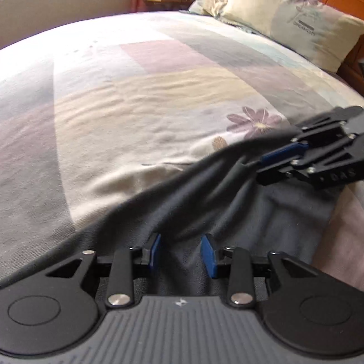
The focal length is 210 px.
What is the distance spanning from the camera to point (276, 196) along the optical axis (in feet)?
0.696

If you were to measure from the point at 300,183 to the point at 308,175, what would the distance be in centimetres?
8.7

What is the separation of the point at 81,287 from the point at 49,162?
0.632 ft

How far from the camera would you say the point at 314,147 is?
7.81 inches

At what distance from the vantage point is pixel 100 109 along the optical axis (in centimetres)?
26.8

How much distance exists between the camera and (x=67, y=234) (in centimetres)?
16.1

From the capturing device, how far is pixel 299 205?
0.209 meters

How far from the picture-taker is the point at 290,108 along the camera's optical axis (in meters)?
0.339

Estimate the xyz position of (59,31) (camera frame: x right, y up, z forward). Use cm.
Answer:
(-53.4, 67.0, 62.5)

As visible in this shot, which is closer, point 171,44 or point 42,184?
point 42,184

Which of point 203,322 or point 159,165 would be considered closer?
point 203,322

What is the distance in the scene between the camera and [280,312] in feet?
0.157

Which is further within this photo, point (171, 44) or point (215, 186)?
point (171, 44)

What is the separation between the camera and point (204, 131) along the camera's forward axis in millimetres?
267

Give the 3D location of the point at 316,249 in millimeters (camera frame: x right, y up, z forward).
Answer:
(142, -70, 178)

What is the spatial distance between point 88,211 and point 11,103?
30.9cm

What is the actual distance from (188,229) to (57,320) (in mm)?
143

